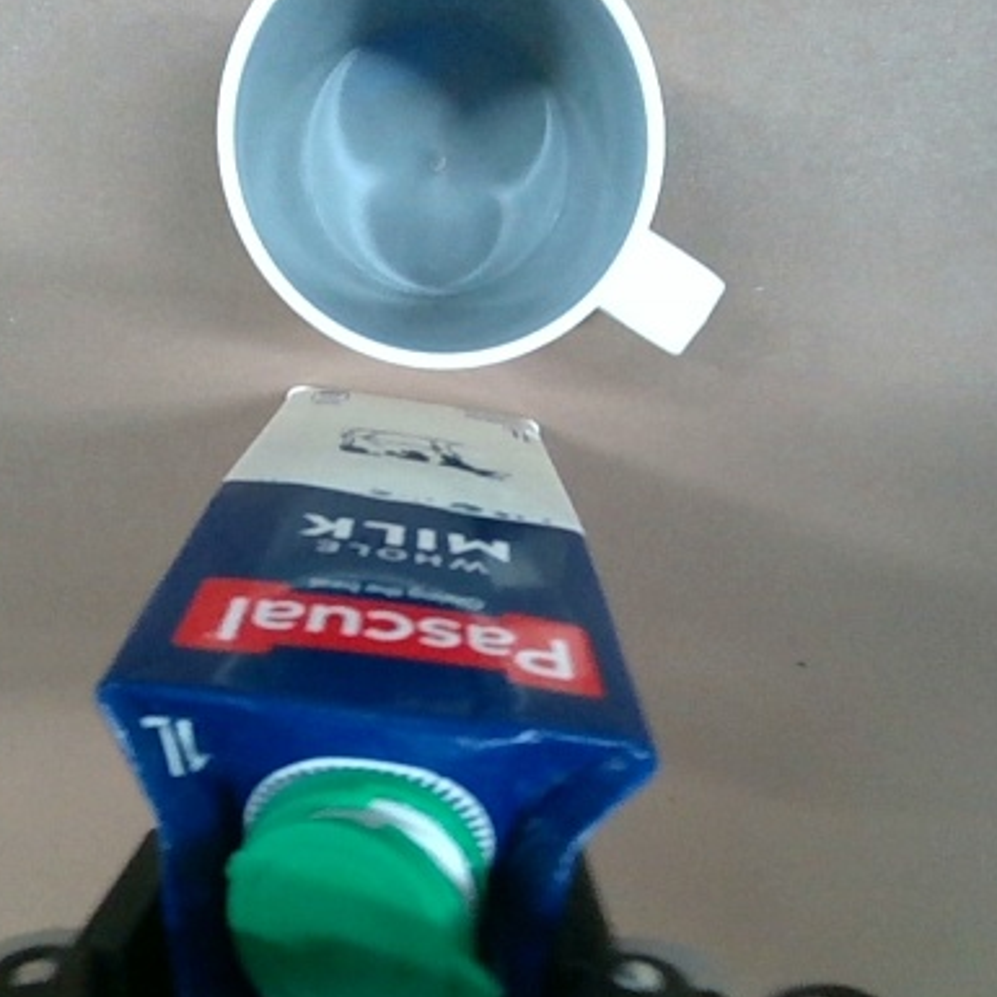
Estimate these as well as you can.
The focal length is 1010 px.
**Question:** Does the cup lie left or right of the jaws?
**Answer:** right

**Question:** How far is the milk laterally from where the fingertips are?
**Answer:** 0.5 centimetres right

